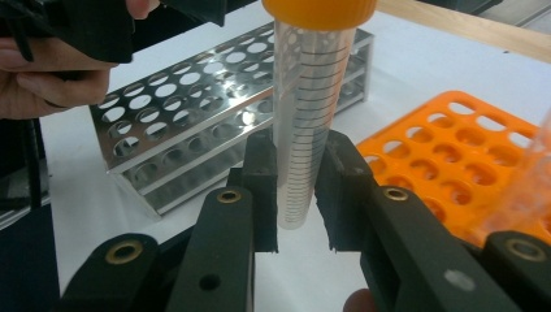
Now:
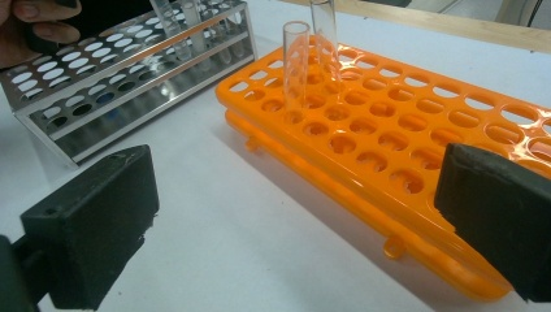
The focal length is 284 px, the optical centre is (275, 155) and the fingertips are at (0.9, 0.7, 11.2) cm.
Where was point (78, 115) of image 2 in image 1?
[169, 163]
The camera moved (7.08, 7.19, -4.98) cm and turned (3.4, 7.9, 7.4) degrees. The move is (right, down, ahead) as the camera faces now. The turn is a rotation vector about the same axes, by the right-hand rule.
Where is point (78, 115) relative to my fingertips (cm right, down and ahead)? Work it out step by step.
In image 1: (169, 163)
Lens distortion: small
With the camera's turn undone = (169, 163) rotated by (-3.4, -7.9, -7.4) degrees = (124, 198)
Shift in y = 198 - 115 = 83 px
Pixels from centre = 198 - 155 = 43 px
Depth = (focal length × move down - pixels from centre × move ahead) / shift = (284 × 7.19 - 43 × (-4.98)) / 83 = (2041.96 - (-214.14)) / 83 = 2256.1 / 83 = 27.2 cm
Right of the camera ≈ -19.1 cm
Down from the camera ≈ -3.9 cm
From the fingertips = (right, down, depth) - fingertips = (-19.1, -3.9, 27.2) - (0.9, 0.7, 11.2) = (-20.0, -4.6, 16.0) cm
Would the fingertips close on that exact spot? no
